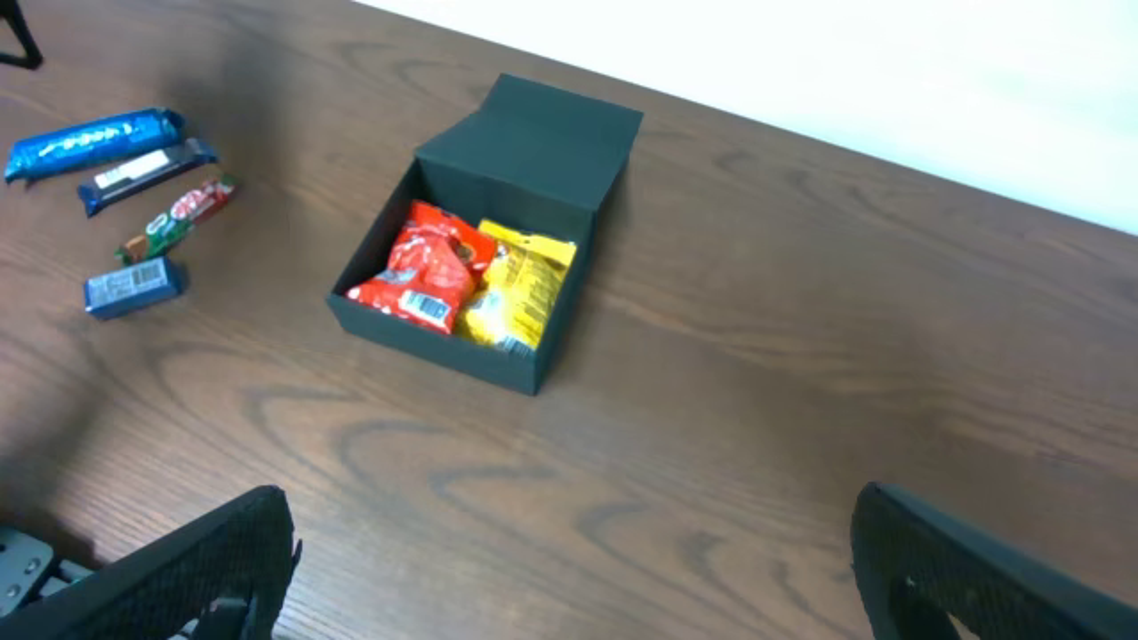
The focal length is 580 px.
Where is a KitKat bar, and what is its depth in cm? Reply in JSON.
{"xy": [207, 198], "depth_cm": 63.0}
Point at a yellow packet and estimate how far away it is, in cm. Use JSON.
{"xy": [504, 319], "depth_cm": 54.6}
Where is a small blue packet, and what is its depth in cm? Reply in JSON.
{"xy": [139, 285], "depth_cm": 56.2}
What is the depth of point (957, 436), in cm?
57.0
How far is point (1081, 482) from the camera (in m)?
0.56
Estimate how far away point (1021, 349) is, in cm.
62.4
